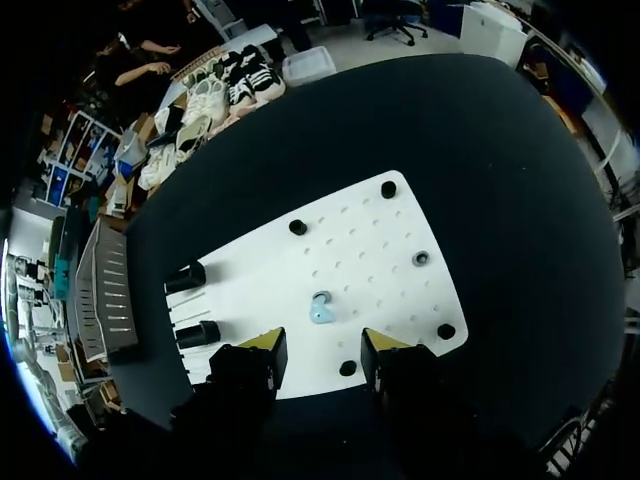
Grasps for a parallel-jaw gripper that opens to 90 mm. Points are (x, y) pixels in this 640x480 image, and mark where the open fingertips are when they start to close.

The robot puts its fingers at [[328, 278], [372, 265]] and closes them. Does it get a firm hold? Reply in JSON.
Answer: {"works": false, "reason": "misses"}

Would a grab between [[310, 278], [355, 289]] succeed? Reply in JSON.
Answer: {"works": false, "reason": "slips"}

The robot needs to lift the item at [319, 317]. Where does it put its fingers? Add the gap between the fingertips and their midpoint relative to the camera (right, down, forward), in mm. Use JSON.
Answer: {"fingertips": [[305, 310], [348, 299]], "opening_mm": 35, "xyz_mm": [2, 40, 154]}

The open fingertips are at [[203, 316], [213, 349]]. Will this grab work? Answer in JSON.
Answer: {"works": true}

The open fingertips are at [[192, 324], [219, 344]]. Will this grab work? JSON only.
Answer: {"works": false, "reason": "too_narrow"}

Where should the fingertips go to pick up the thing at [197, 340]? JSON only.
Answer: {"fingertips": [[199, 313], [211, 354]]}

